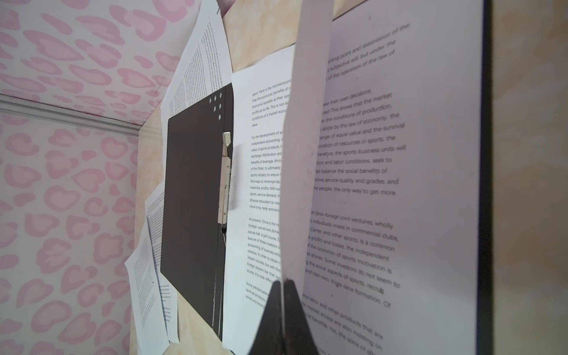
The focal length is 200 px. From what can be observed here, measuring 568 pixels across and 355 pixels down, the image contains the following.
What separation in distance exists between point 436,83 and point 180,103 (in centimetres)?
42.2

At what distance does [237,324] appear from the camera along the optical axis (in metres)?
0.219

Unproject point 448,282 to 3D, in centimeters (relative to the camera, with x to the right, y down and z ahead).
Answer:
(8.6, 5.1, 10.2)

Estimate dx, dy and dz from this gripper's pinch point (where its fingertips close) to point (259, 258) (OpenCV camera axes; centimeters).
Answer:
(-2.2, 2.6, 10.9)

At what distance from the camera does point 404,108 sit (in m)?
0.122

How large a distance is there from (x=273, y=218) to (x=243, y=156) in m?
0.081

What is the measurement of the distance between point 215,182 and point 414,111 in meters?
0.239

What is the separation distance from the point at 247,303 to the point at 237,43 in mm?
299

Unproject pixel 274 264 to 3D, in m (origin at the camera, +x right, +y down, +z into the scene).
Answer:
(-0.008, 0.077, 0.189)

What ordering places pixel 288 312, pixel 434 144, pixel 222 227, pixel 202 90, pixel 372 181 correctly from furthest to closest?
pixel 202 90 → pixel 222 227 → pixel 372 181 → pixel 434 144 → pixel 288 312

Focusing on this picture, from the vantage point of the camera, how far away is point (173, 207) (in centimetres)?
38.8

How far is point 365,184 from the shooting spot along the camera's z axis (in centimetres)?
13.5

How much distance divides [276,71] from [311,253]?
170 mm

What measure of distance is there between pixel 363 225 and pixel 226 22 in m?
0.319

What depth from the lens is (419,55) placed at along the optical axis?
0.119 m

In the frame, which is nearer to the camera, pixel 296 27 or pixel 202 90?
pixel 296 27

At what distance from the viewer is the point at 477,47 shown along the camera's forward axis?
10.1cm

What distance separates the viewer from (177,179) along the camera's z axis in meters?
0.381

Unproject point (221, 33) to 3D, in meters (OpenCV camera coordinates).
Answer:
(-0.091, -0.201, 0.296)

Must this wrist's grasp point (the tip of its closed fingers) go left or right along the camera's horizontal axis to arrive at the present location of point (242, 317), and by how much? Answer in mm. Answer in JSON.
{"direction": "left", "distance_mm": 42}

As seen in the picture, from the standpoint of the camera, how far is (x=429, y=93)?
114 mm

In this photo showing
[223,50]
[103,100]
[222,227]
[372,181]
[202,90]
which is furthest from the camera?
[103,100]

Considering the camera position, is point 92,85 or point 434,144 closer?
point 434,144

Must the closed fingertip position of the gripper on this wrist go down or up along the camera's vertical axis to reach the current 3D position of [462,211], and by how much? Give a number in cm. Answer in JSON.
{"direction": "up", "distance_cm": 3.4}

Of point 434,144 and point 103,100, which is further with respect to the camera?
point 103,100

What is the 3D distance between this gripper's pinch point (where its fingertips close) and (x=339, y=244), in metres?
0.066

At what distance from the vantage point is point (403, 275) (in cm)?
11.6
